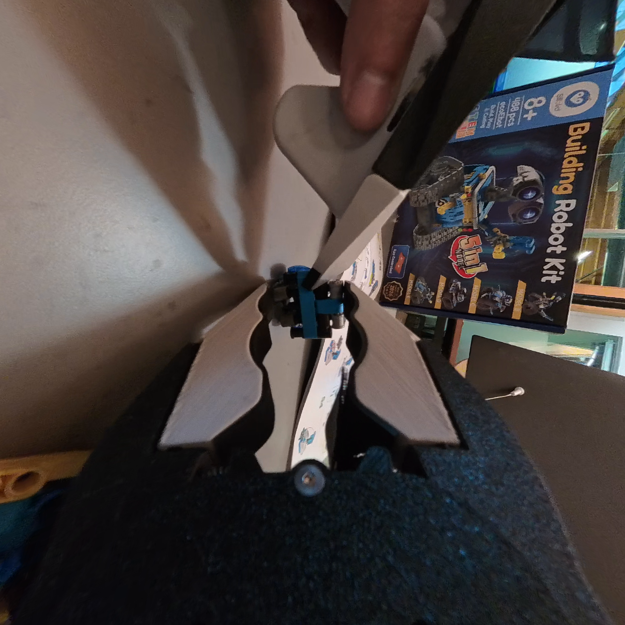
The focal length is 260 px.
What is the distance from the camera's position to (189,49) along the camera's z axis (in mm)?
96

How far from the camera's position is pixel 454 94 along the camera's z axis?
0.070 metres

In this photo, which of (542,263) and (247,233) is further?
(542,263)

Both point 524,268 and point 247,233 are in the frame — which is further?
point 524,268

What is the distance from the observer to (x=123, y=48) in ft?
0.259

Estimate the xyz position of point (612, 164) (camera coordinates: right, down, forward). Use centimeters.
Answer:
(411.1, -202.8, 359.4)

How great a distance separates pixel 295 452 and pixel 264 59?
0.874 feet

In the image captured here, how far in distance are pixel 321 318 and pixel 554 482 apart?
40.7 cm

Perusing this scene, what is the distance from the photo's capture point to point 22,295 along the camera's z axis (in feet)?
0.227

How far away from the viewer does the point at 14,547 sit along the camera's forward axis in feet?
0.218

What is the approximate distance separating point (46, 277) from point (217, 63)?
0.104 m

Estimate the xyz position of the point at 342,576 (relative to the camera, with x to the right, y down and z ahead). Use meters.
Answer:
(0.005, 0.040, 0.040)

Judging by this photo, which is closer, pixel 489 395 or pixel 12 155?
pixel 12 155

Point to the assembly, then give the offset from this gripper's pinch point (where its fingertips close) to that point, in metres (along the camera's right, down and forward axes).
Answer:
(309, 304), offset (-0.001, 0.011, -0.012)

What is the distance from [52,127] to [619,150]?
19.121ft

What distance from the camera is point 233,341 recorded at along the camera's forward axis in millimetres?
93

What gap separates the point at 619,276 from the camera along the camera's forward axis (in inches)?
123.09

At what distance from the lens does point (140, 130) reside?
8.7cm
